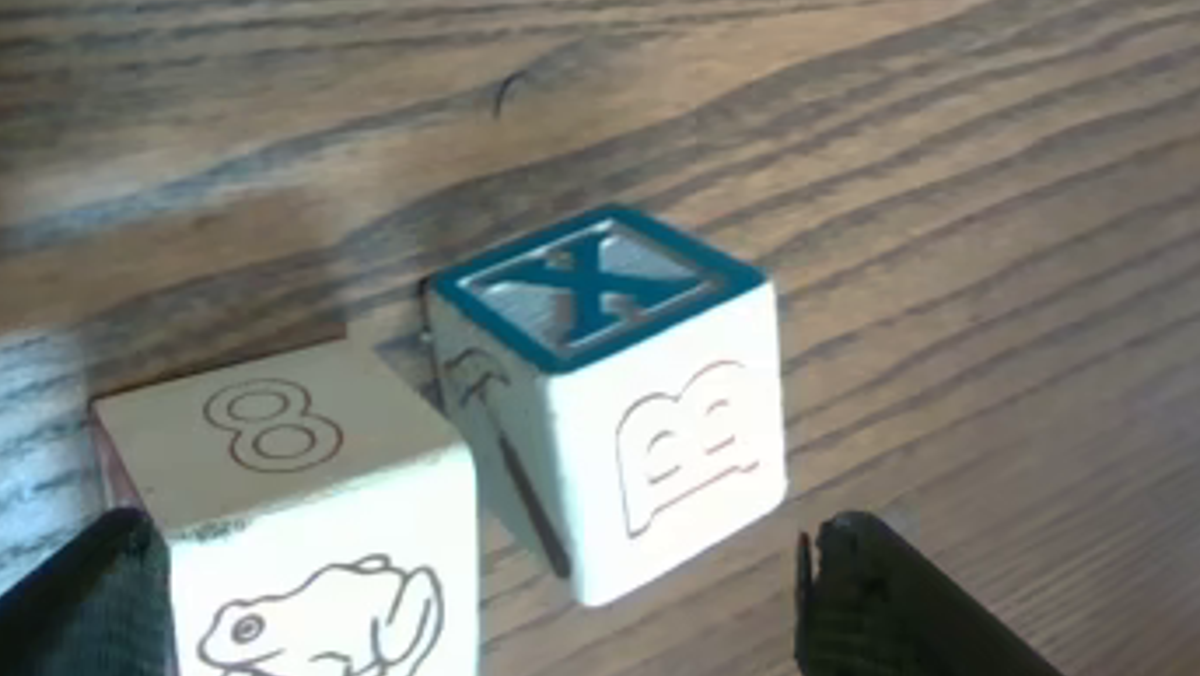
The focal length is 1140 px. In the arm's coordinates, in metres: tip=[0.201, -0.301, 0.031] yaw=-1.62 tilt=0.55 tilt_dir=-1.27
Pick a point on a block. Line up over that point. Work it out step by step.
Block: at (606, 359)
Where the gripper would land: (399, 502)
Offset right in the picture ≈ 0.024 m
Offset up in the picture ≈ 0.009 m
Picture right, in the arm's axes = (cos(yaw), sin(yaw)) = (cos(-1.62), sin(-1.62)) = (-0.049, -0.999)
Picture up, in the arm's axes = (-sin(yaw), cos(yaw)) = (0.999, -0.049)
Move = offset right × picture right + offset up × picture up = 0.024 × (-0.049, -0.999) + 0.009 × (0.999, -0.049) = (0.008, -0.024) m
New position = tip + move = (0.201, -0.301) + (0.008, -0.024) = (0.209, -0.325) m
Length of the move = √(0.008² + (-0.024)²) = 0.025 m
Lined up before moving (within 0.02 m)? 0.025 ≥ 0.02, so no
